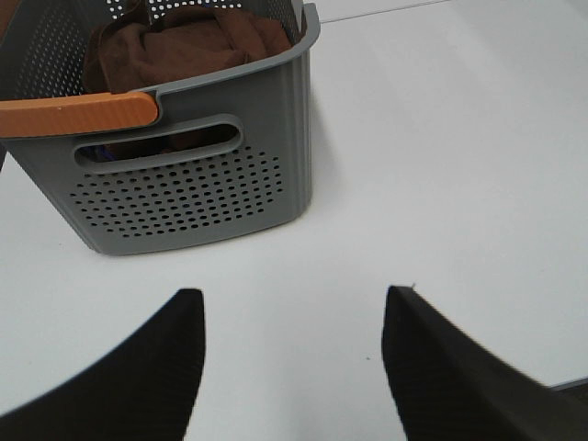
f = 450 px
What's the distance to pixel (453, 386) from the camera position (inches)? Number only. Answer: 3.0
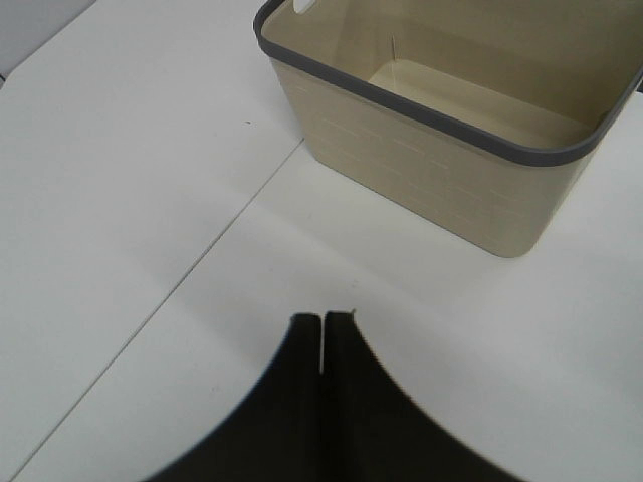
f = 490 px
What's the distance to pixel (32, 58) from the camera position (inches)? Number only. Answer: 37.3
